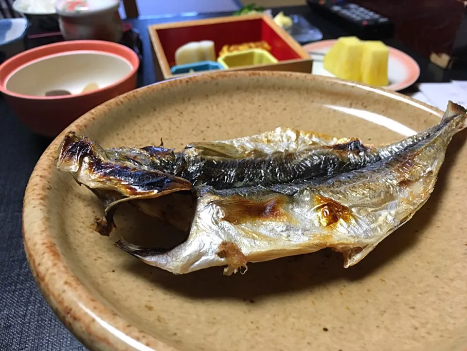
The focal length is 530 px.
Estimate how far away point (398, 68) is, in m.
0.61
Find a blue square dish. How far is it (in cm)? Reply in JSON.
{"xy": [196, 67], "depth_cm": 56.2}
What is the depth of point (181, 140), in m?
0.42
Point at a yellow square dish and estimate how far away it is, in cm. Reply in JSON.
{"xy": [246, 58], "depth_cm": 59.8}
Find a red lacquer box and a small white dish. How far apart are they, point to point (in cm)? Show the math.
Red lacquer box: at (228, 36), depth ~ 64.0 cm
Small white dish: at (395, 65), depth ~ 61.4 cm
Gap in the image plane ~ 19.6 cm
Depth gap = 64.0 - 61.4 = 2.6 cm
Straight-line distance = sqrt(gap in the image plane**2 + depth gap**2) = sqrt(19.6**2 + 2.6**2) = 19.8 cm
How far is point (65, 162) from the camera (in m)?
0.34
